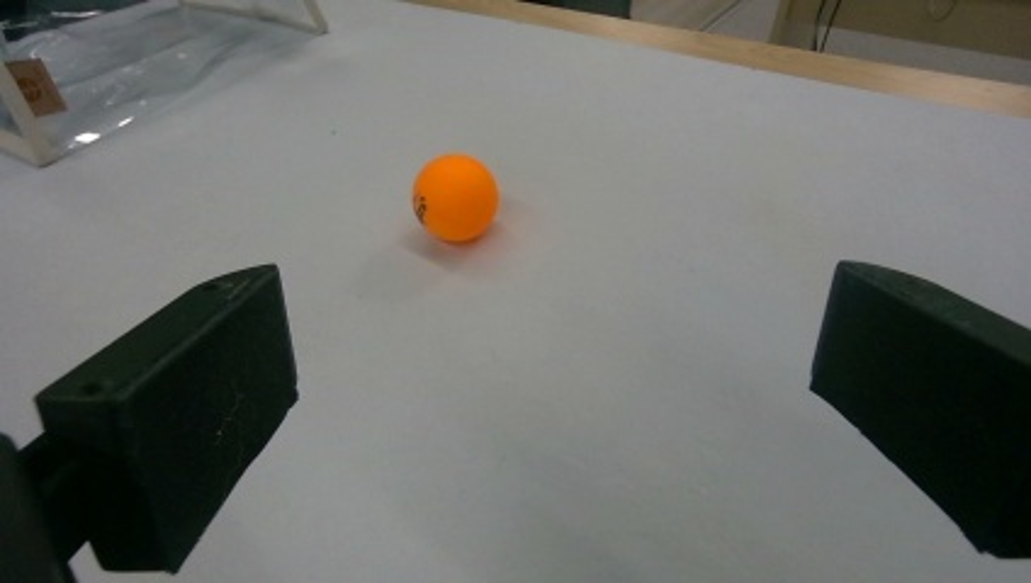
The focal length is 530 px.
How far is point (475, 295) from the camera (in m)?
0.232
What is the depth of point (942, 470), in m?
0.069
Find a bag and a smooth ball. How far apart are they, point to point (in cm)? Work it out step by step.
Bag: at (110, 74), depth ≈ 42.6 cm
Smooth ball: at (455, 197), depth ≈ 23.3 cm
Difference across the image ≈ 33.1 cm
Depth difference = 42.6 - 23.3 = 19.3 cm
Straight-line distance = sqrt(difference across the image^2 + depth difference^2) = sqrt(33.1^2 + 19.3^2) = 38.3 cm
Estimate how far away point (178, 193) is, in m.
0.302
